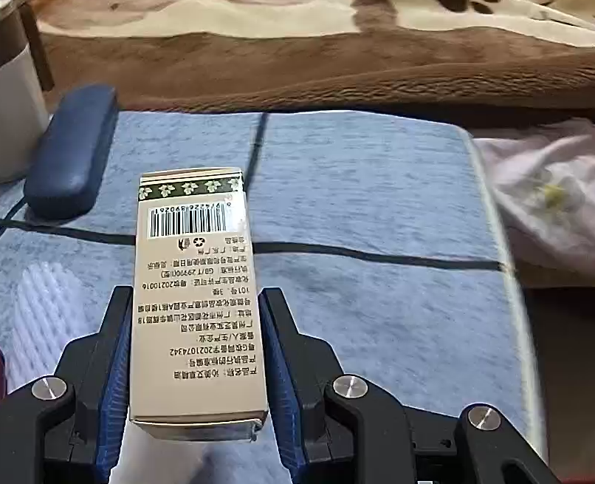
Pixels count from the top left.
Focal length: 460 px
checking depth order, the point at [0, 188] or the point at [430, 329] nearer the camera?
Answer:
The point at [430, 329], by the look of it.
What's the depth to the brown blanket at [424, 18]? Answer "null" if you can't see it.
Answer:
624 mm or so.
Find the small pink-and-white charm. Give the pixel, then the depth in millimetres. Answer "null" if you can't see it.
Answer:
null
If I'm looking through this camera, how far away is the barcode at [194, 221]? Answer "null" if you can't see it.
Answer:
The camera is 115 mm from the barcode at [194, 221].
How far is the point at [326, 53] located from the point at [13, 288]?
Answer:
Close to 431 mm.
